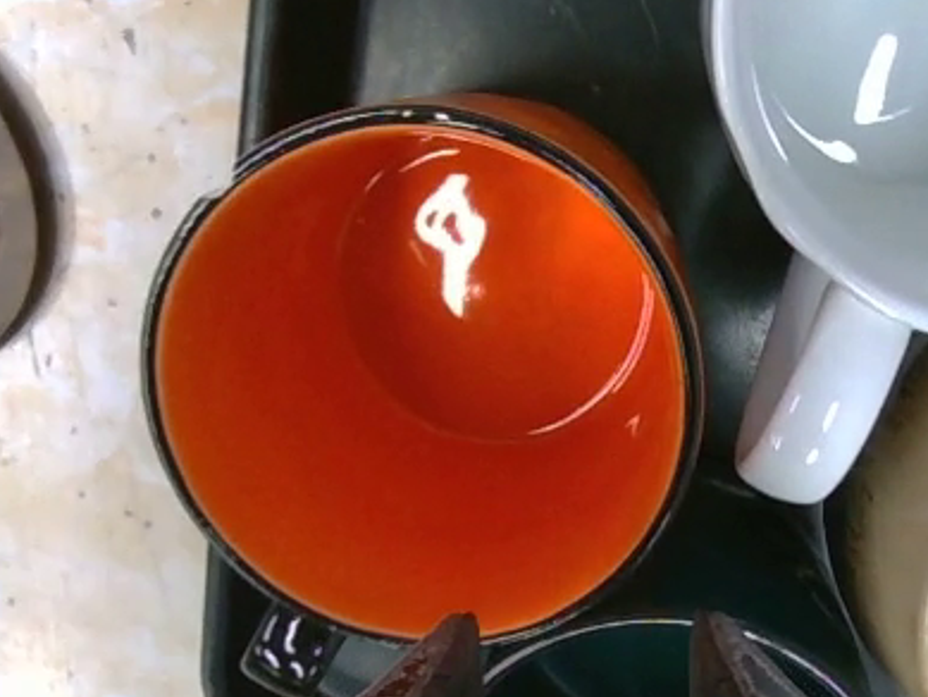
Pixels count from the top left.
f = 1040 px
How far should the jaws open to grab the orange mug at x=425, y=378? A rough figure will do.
around 86 millimeters
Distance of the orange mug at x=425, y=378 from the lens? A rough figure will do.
around 241 millimeters
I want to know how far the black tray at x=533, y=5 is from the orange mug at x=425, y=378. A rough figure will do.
around 84 millimeters
